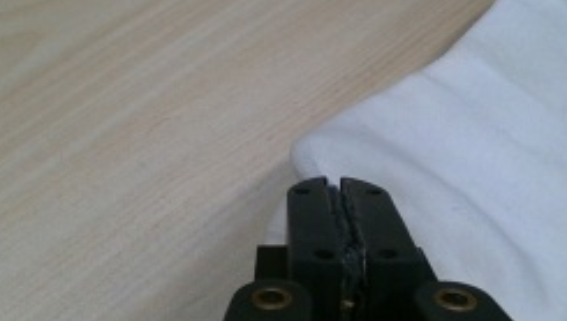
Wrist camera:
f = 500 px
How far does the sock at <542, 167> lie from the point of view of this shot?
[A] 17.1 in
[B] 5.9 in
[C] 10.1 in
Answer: B
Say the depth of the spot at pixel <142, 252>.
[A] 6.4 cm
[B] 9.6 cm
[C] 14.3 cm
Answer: C
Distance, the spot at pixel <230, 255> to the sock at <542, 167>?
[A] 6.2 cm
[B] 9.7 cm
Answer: B
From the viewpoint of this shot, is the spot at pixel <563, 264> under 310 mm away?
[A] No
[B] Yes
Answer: B
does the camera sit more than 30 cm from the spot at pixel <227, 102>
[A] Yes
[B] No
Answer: B
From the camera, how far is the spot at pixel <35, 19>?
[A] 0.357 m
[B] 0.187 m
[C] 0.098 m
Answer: B
